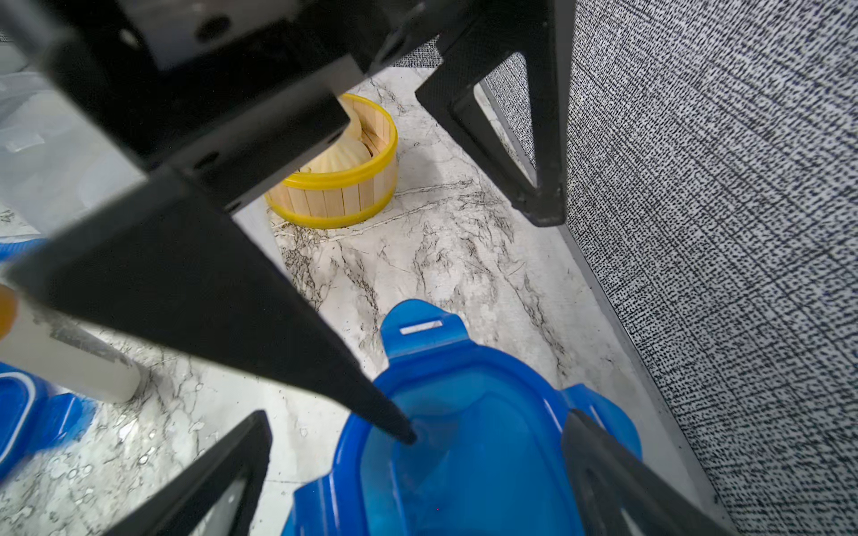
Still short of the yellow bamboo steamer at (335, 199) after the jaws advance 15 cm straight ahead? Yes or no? Yes.
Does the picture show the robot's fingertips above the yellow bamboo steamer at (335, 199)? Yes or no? No.
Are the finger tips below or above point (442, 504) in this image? Above.
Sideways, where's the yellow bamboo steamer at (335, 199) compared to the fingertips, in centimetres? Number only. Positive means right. -8.6
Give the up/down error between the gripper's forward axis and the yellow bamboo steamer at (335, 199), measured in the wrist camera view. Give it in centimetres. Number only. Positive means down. -0.4
